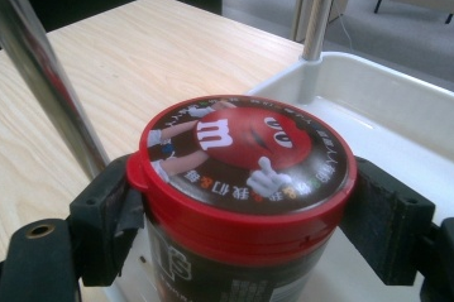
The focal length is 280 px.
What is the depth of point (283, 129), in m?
0.085
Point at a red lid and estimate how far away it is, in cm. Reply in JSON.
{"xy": [240, 167], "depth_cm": 7.0}
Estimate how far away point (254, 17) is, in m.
1.761
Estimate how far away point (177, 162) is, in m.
0.071
